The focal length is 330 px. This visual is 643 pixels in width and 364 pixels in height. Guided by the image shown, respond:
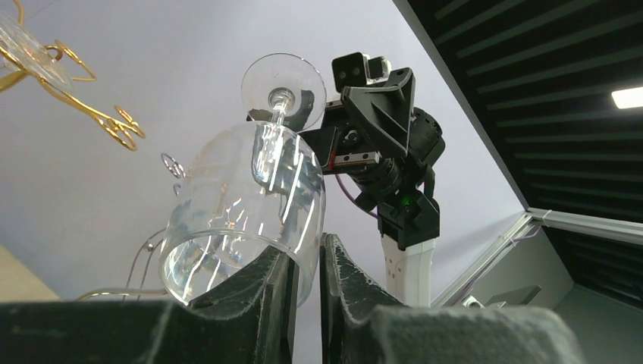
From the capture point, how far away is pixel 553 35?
1776 mm

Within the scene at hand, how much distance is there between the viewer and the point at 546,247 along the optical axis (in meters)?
2.952

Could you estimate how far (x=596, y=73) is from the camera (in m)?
1.719

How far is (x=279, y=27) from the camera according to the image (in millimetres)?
712

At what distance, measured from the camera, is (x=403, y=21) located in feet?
2.531

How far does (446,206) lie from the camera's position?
0.833 meters

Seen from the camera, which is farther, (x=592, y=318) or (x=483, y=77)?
(x=592, y=318)

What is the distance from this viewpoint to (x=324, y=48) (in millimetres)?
736

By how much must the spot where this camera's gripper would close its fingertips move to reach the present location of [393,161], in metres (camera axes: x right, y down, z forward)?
(0.086, -0.052, 0.234)

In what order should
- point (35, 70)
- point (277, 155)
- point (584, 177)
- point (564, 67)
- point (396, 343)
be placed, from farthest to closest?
point (584, 177) > point (564, 67) > point (35, 70) > point (277, 155) > point (396, 343)

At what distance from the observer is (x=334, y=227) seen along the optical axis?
2.492 ft

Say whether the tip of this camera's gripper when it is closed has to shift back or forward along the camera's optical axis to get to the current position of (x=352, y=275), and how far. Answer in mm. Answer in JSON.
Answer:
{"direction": "back", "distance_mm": 58}

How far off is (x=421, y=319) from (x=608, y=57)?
2.235m

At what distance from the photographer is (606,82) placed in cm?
170.4

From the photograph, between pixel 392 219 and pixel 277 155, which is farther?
pixel 392 219

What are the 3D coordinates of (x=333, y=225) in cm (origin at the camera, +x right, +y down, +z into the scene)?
(1.5, 9.5, 75.8)

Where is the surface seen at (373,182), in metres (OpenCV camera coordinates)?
(0.054, -0.003, 0.378)

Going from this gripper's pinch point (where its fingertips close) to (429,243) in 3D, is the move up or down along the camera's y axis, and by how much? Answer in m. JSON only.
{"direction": "down", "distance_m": 0.051}

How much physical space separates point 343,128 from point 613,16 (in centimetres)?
191.9

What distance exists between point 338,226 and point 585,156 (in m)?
2.163

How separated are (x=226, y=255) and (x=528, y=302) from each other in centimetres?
77.9

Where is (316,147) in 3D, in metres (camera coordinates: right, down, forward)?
(-0.010, -0.039, 0.338)

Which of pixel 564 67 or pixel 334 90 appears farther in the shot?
pixel 564 67

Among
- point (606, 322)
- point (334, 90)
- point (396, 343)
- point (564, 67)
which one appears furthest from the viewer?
point (606, 322)

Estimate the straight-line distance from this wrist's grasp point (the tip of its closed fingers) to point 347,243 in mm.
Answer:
635

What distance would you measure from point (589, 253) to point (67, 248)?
347.5cm

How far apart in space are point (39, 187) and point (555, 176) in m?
2.926
